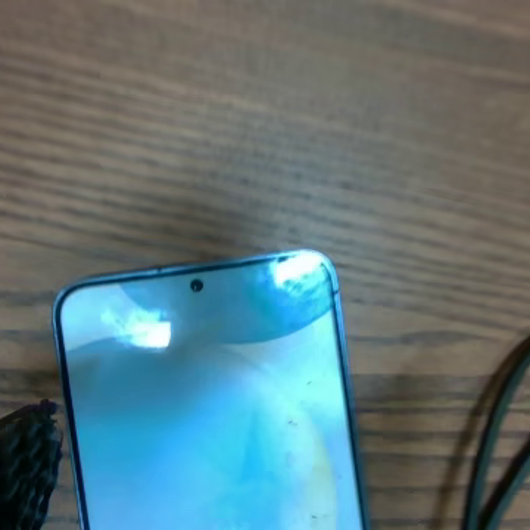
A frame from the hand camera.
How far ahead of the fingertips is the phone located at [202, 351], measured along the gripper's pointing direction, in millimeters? Close to 34 millimeters.
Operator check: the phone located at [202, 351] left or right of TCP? Left, judging by the image.
